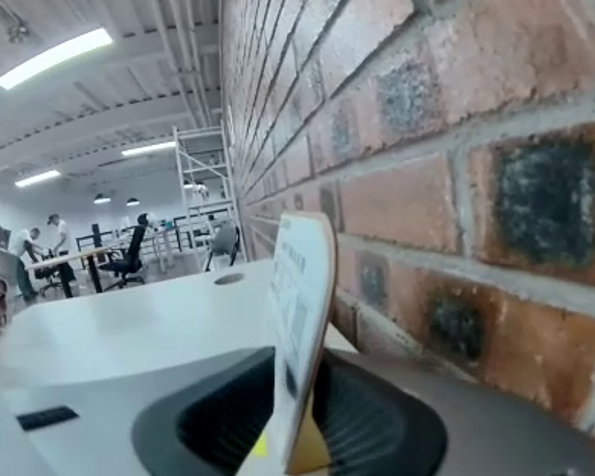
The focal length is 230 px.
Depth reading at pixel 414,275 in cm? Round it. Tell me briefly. Looks like 13 cm.
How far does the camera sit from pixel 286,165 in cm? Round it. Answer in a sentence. Its depth is about 36 cm.
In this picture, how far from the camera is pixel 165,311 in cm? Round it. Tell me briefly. About 32 cm.
